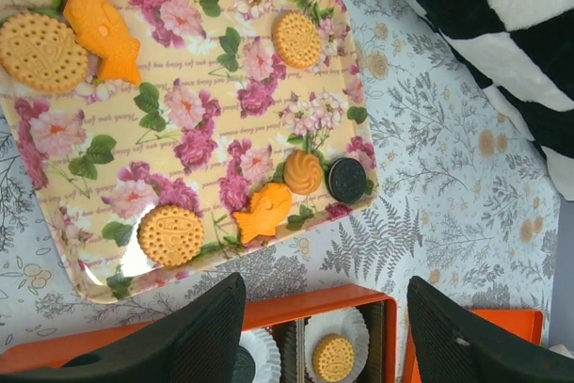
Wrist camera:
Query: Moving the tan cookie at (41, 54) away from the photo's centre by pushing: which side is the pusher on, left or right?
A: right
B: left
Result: A
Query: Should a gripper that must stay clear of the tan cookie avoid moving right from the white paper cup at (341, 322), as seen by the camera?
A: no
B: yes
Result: A
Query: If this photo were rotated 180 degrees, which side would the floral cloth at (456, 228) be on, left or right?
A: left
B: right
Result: A
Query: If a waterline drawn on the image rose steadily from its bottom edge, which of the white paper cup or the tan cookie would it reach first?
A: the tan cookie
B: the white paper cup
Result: B
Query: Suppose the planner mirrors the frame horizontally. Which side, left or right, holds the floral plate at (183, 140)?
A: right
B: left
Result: A
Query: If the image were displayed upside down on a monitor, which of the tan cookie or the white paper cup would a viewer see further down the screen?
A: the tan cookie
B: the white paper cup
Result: A
